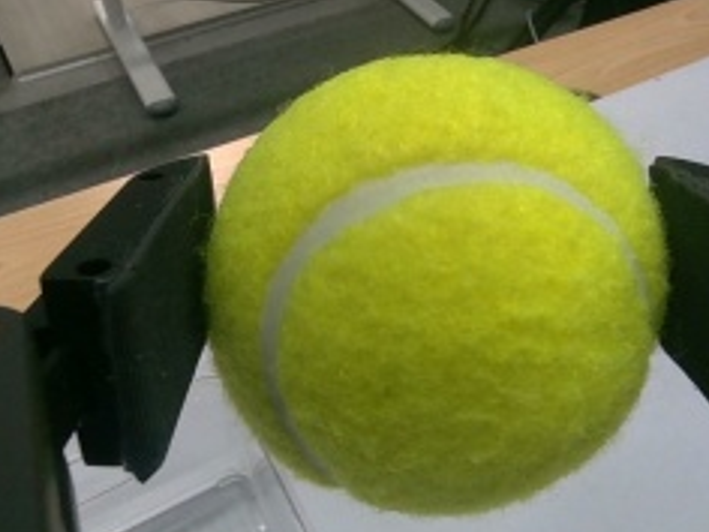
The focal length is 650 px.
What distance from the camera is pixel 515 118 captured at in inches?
3.39

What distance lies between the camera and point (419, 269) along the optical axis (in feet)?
0.26

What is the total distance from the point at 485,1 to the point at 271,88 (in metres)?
0.78

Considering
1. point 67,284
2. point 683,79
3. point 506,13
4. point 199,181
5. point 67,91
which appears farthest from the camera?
point 506,13

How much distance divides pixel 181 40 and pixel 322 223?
188.6 cm

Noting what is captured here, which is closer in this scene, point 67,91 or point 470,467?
point 470,467

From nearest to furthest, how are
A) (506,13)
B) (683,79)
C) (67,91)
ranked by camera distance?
(683,79), (67,91), (506,13)

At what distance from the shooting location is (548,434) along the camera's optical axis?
0.274ft

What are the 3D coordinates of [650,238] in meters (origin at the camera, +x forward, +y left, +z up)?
(0.092, -0.043, 0.004)

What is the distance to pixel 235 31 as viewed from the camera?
6.055 ft

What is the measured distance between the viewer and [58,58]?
5.686 ft

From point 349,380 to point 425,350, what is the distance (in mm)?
11

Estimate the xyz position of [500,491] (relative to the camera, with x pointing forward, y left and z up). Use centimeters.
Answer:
(8.8, -2.0, -3.1)

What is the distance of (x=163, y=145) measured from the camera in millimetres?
1508

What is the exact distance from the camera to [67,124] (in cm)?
155.5

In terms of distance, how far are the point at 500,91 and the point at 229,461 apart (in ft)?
0.76

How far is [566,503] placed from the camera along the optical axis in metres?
0.27

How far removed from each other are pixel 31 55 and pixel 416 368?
194.4 cm

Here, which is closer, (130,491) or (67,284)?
(67,284)

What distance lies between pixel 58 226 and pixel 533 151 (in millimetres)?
375

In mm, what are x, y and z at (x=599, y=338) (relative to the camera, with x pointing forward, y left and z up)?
(83, -32, -9)

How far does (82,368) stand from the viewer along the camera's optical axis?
8.0cm

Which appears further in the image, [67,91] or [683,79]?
[67,91]
